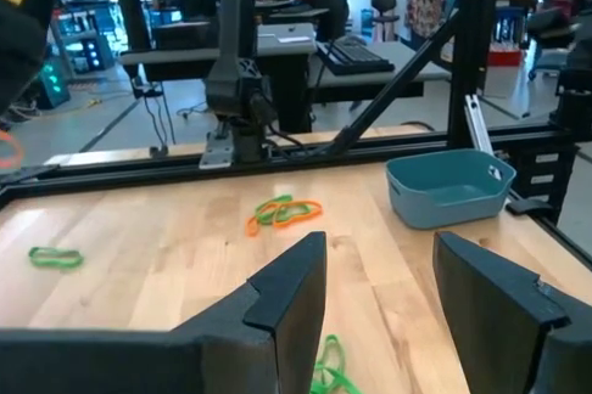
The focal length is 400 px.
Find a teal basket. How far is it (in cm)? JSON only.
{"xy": [446, 187], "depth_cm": 57.4}
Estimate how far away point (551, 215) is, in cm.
52.0
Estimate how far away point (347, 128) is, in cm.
65.0
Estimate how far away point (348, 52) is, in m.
1.104
